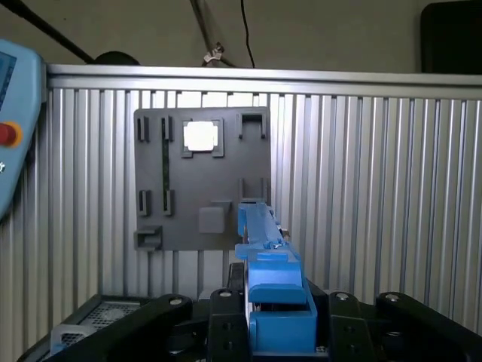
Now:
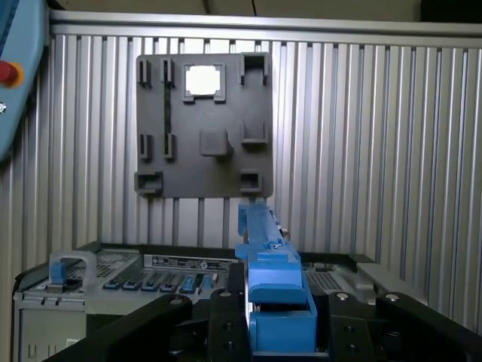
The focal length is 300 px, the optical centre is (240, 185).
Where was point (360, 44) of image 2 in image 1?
[358, 96]
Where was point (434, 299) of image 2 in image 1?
hidden
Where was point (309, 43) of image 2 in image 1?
[307, 95]
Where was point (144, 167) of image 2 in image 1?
[144, 222]
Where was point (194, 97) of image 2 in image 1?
[192, 152]
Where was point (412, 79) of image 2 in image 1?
[410, 130]
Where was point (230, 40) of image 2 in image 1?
[227, 92]
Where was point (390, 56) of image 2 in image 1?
[388, 108]
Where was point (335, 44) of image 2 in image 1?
[333, 95]
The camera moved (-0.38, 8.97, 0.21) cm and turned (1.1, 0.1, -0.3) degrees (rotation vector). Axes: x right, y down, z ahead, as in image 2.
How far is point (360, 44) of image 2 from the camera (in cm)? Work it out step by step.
Match in image 1: (358, 96)
Lens distortion: small
Without the rotation = (358, 96) rotated by (-1.1, -0.1, 0.3) degrees = (357, 103)
Parallax in y = 103 - 44 = 59 px
Pixels from centre = 103 - 185 = -82 px
Depth = (focal length × move down - pixels from centre × move ahead) / parallax = (300 × 8.97 - (-82) × 0.21) / 59 = (2691 - (-17.22)) / 59 = 2708.22 / 59 = 45.9 cm
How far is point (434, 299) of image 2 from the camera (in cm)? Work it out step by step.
Match in image 1: hidden, so can't triangulate
Estimated depth ≈ 46.4 cm
